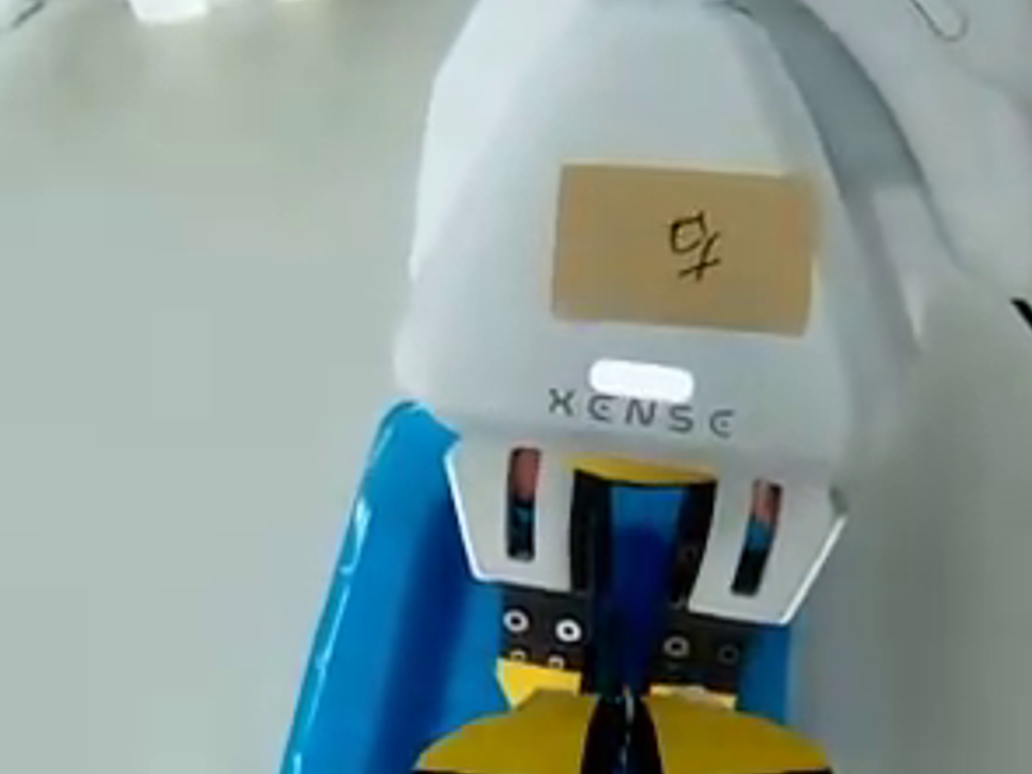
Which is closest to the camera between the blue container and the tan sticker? The tan sticker.
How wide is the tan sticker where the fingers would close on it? 15mm.
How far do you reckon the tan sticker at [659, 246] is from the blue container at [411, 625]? 189mm.
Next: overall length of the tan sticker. 25mm.
